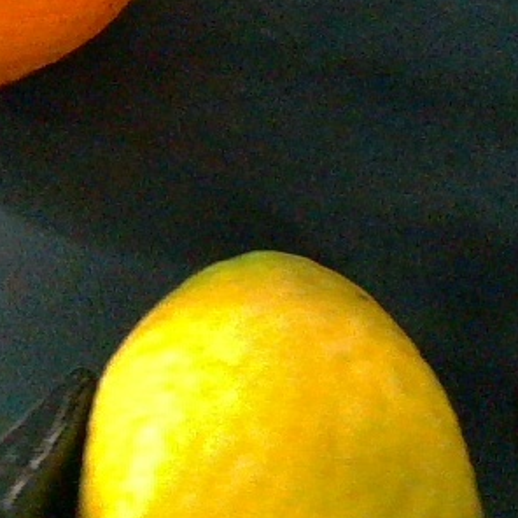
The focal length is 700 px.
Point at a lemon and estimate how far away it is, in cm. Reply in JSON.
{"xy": [282, 496], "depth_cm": 7.0}
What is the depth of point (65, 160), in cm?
13.2
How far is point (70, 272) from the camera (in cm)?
12.8
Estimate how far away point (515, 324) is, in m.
0.13
